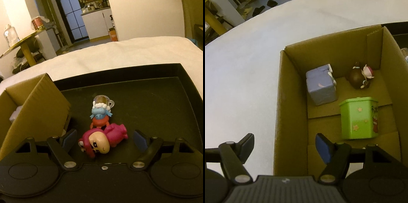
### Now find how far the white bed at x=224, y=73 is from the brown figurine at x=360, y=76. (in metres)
0.425m

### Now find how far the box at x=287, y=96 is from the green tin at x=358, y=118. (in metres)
0.092m

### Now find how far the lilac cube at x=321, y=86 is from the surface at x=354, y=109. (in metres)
0.059m

